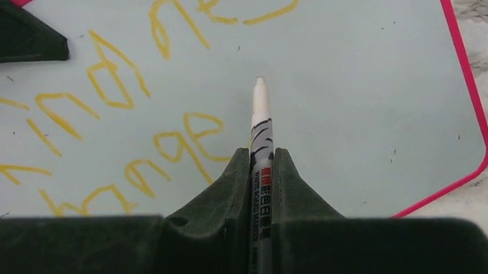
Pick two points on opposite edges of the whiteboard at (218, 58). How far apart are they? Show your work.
True size ≈ 25.3 cm
Opposite edges: (71, 58), (465, 58)
Size in the image = 465 − 71 = 394 px
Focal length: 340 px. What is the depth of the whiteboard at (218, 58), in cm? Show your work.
Depth = focal length × true size ÷ size in the image = 340 × 25.3 ÷ 394 = 21.8 cm
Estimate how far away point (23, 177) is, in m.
0.224
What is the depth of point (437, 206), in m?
0.301
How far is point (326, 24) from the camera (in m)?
0.211
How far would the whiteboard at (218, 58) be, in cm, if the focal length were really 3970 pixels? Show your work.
Depth = focal length × true size ÷ size in the image = 3970 × 25.3 ÷ 394 = 254.9 cm
